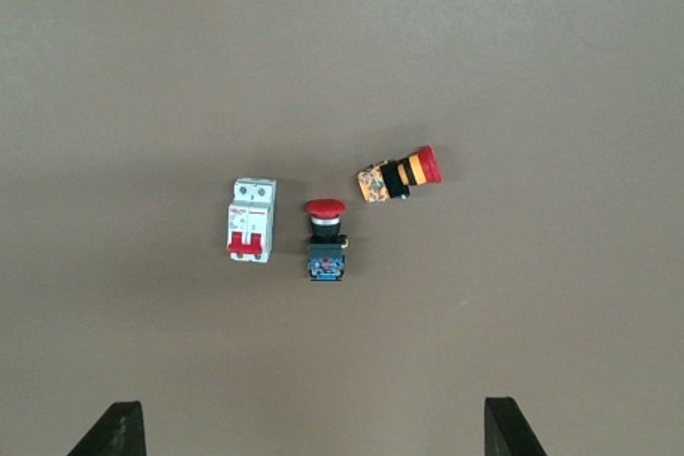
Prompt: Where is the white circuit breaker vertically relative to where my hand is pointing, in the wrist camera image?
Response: Up: 1.8 cm.

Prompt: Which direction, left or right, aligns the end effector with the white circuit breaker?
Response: Left.

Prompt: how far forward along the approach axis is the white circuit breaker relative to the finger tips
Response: 38.6 cm.

